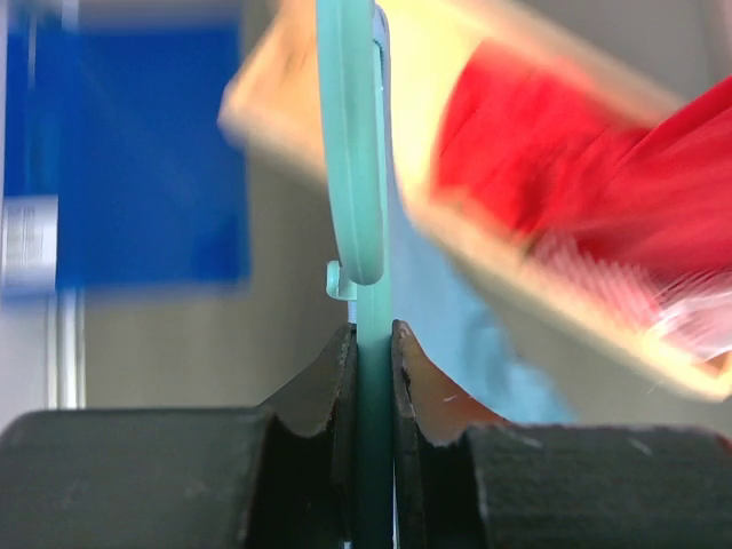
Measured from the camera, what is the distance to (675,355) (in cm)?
46.7

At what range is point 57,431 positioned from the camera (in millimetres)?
34

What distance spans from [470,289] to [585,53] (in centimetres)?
32.1

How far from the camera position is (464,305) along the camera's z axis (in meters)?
0.477

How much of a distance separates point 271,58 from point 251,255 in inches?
7.98

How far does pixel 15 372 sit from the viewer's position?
0.469m

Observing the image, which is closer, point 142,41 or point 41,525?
point 41,525

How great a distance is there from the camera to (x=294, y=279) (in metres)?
0.480

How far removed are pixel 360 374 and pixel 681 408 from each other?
1.664 feet

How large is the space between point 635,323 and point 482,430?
1.614 feet

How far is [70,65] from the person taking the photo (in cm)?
50.3

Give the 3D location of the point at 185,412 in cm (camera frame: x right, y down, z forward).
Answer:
(-1.5, 1.1, 3.5)

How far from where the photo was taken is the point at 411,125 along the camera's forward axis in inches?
19.78

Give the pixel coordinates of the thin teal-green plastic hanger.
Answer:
(352,150)

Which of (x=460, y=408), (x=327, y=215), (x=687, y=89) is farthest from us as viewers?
(x=687, y=89)

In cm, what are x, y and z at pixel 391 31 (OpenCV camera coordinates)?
(2.3, -28.5, 51.8)

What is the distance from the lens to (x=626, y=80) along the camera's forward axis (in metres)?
0.525

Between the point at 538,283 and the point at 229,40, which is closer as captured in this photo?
the point at 538,283
